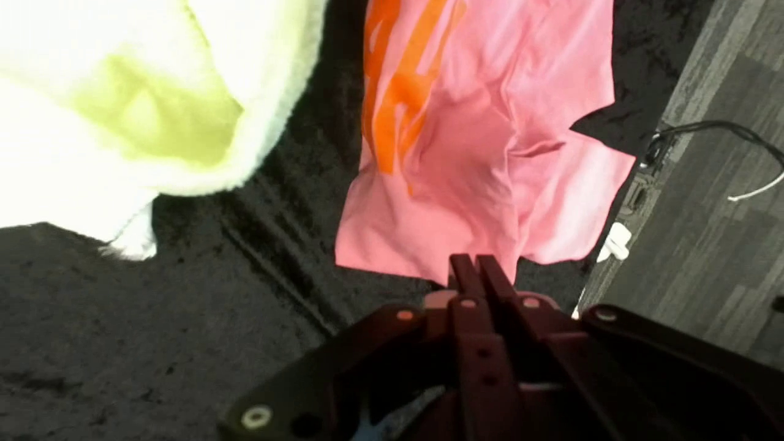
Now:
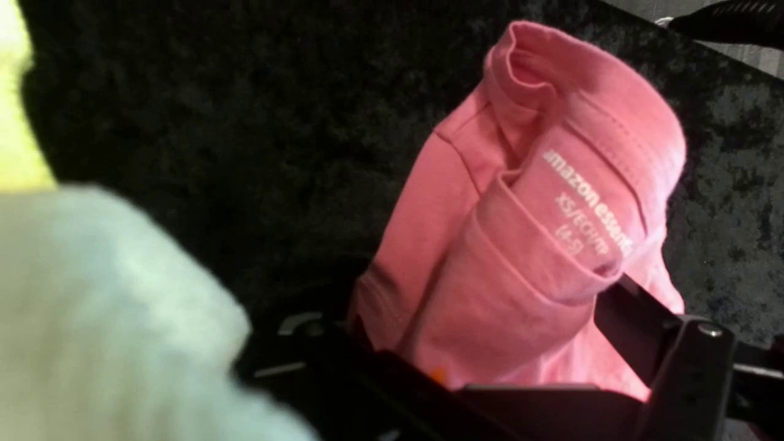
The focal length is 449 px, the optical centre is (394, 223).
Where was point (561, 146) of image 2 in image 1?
out of view
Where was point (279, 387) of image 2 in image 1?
on the gripper
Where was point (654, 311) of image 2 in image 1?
on the gripper
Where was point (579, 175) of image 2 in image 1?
out of view
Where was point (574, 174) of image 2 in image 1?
out of view
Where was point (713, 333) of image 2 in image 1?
on the gripper
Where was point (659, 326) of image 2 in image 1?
on the gripper
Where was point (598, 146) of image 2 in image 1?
out of view
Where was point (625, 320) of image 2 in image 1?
on the gripper
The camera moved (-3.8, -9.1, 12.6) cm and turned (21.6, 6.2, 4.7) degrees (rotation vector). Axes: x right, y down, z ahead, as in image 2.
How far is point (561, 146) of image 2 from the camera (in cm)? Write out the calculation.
Same point in image 1: out of view, so can't triangulate
Depth ≈ 12.2 cm
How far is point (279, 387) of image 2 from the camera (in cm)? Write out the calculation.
Same point in image 1: it moves with the camera, so can't triangulate
Depth ≈ 11.2 cm
